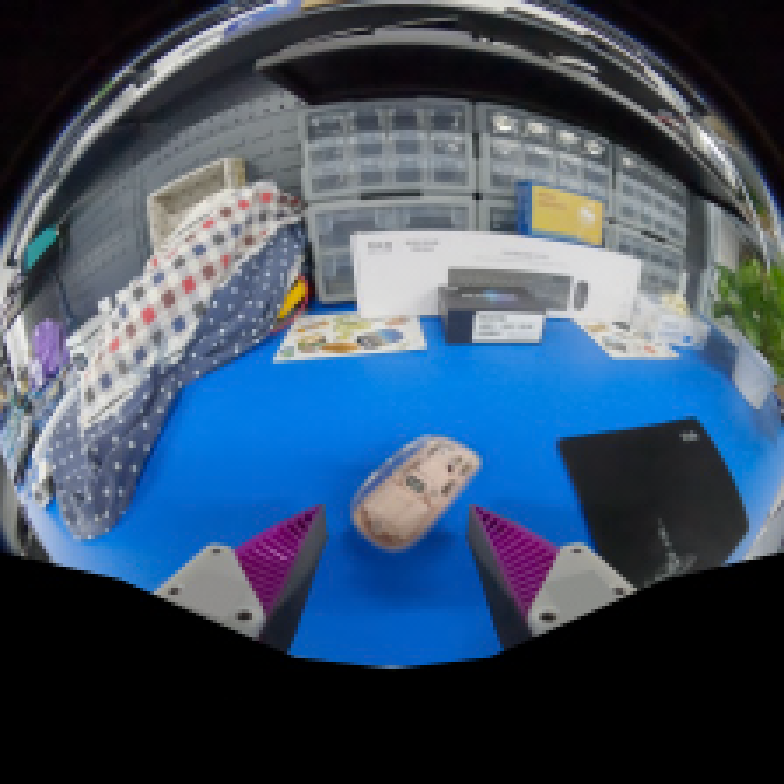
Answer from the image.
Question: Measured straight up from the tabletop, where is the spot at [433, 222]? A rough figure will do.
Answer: Approx. 0.15 meters

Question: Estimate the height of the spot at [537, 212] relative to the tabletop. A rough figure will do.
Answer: Approx. 0.19 meters

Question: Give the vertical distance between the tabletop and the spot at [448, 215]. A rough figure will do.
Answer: Approx. 0.16 meters

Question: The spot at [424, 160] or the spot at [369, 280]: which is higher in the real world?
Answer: The spot at [424, 160]

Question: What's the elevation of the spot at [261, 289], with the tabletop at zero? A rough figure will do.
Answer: Approx. 0.09 meters

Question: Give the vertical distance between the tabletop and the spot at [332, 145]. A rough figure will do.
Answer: Approx. 0.31 meters

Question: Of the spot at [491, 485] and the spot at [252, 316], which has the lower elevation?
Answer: The spot at [491, 485]

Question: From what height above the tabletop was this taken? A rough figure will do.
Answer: Approx. 0.20 meters

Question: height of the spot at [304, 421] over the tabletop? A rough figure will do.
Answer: Approx. 0.00 meters

